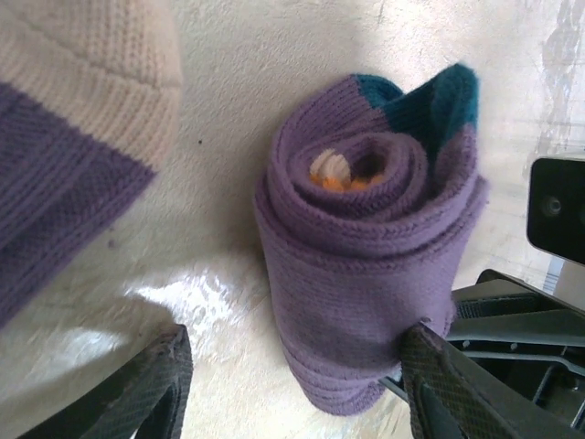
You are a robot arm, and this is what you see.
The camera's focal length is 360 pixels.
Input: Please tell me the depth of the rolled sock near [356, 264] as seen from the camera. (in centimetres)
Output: 7.5 centimetres or so.
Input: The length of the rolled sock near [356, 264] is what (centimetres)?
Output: About 9.0 centimetres.
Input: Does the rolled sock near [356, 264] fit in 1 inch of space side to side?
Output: no
